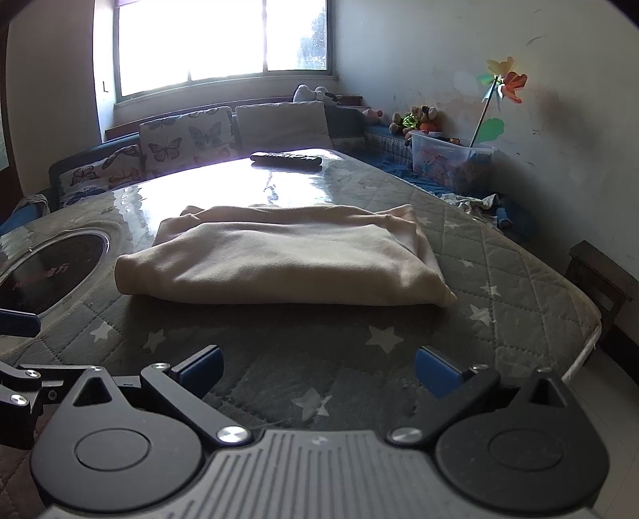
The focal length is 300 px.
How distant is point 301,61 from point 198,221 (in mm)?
2924

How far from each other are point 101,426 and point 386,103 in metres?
2.460

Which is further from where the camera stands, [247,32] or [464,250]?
[247,32]

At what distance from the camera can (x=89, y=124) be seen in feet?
4.470

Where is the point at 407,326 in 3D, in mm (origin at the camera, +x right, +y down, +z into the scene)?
(63, 36, 205)

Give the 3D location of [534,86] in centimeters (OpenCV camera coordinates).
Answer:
(103.3, -91.1, 90.7)

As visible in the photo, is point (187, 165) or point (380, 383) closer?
point (380, 383)

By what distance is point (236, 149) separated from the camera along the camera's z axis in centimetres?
170.2

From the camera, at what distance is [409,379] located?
168mm

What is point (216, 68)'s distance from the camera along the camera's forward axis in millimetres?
2108

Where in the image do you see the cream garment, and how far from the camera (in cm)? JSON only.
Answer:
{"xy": [279, 260], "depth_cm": 22.3}

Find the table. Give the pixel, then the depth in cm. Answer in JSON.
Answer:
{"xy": [499, 280], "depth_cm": 25.0}

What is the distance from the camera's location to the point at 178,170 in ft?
5.141

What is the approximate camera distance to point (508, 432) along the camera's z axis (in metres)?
0.048

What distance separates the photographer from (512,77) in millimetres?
895

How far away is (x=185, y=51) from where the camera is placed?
74.64 inches

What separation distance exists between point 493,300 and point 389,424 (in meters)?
0.153

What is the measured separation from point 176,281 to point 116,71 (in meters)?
2.862
